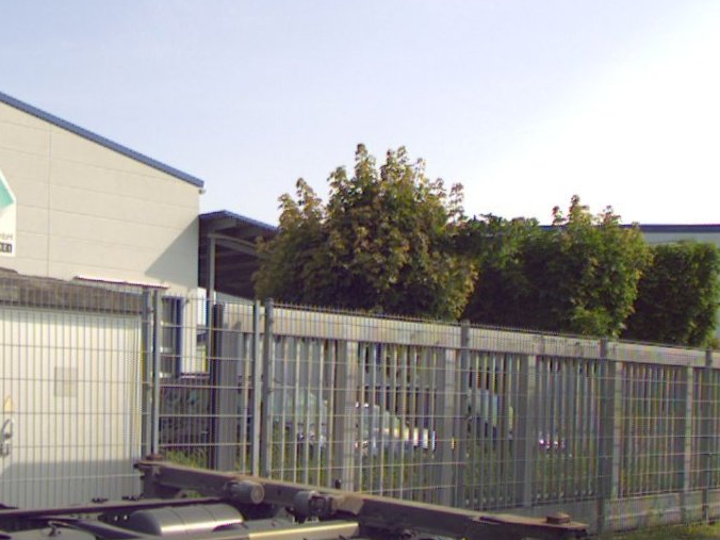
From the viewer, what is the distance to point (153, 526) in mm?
3967

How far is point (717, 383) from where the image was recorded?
44.5 feet

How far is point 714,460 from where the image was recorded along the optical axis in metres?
13.7

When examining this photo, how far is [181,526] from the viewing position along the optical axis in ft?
13.2

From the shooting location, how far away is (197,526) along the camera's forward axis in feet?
13.3

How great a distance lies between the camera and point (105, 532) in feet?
13.5

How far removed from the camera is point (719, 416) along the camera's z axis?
555 inches
